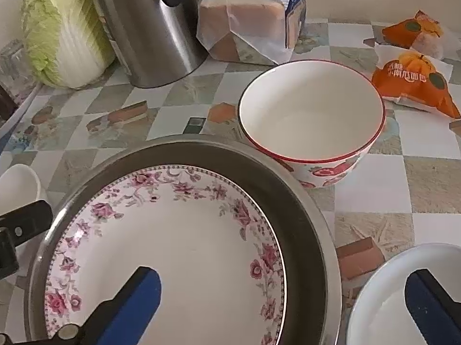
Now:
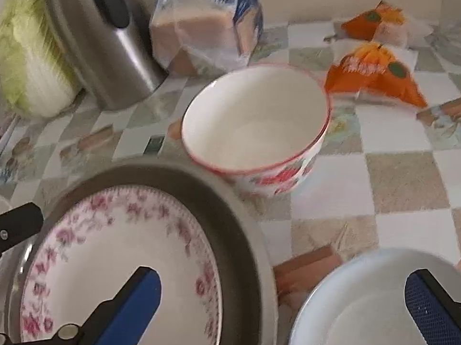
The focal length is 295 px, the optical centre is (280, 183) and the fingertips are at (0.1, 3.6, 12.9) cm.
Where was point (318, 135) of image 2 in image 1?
[375, 135]
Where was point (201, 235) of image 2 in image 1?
[263, 218]
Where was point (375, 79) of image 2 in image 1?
[417, 87]
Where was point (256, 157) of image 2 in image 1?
[311, 148]
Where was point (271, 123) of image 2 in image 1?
[324, 117]
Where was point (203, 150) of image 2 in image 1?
[260, 135]
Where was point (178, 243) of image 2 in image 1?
[232, 225]
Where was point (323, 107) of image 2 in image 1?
[379, 109]
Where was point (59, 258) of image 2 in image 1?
[92, 233]
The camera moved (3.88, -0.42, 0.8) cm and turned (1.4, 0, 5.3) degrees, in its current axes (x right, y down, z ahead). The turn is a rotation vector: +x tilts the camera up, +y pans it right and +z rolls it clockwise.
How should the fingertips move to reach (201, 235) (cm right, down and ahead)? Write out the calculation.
Match in image 1: (263, 218)
Lens distortion: small
Corrected for the turn = (263, 218) rotated by (-1.4, 0, -5.3) degrees = (267, 227)
Parallax in x = 267 − 201 = 66 px
Pixels from centre = 267 − 280 = -13 px
Depth = (focal length × move right − pixels from centre × move ahead) / parallax = (295 × 3.88 − (-13) × 0.8) / 66 = (1144.6 − (-10.4)) / 66 = 1155 / 66 = 17.5 cm
Right of the camera ≈ -4.8 cm
Down from the camera ≈ 3.2 cm
From the fingertips = (right, down, depth) − fingertips = (-4.8, 3.2, 17.5) − (0.1, 3.6, 12.9) = (-4.9, -0.4, 4.6) cm
Is that point where the fingertips would close? no
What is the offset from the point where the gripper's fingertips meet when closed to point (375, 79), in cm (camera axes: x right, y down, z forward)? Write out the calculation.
Match in image 1: (417, 87)
Lens distortion: too large to triangulate
Estimated depth ≈ 26.4 cm
Right of the camera ≈ 9.3 cm
Down from the camera ≈ -10.1 cm
From the fingertips = (right, down, depth) − fingertips = (9.3, -10.1, 26.4) − (0.1, 3.6, 12.9) = (9.2, -13.7, 13.5) cm
Is that point where the fingertips would close? no
